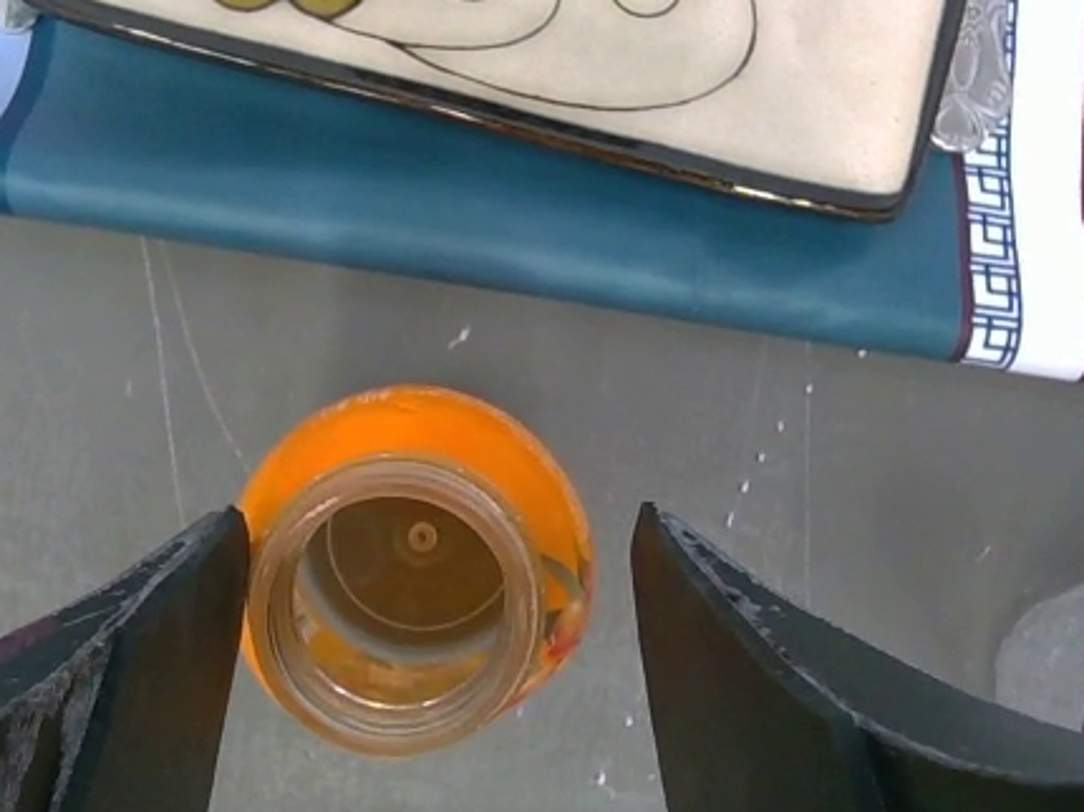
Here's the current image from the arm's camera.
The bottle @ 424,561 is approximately 4.9cm in width.
